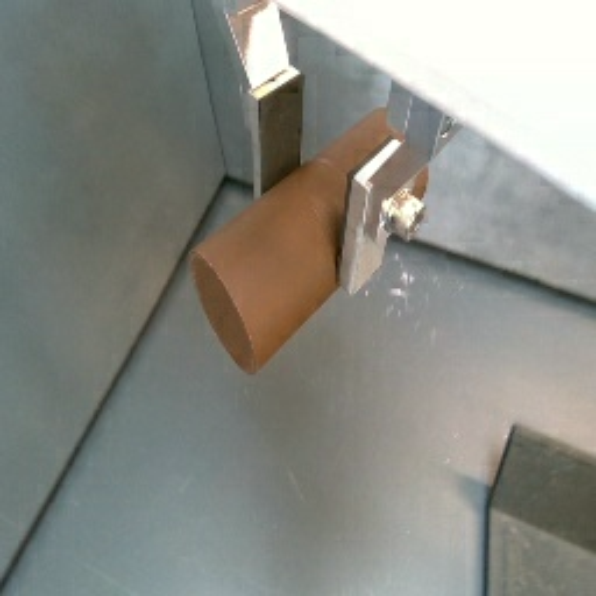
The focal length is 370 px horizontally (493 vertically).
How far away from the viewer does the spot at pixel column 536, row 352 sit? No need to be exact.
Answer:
Maybe 271 mm.
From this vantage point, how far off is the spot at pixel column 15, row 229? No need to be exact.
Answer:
It's 216 mm away.
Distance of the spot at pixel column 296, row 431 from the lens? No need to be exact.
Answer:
The spot at pixel column 296, row 431 sits about 242 mm away.
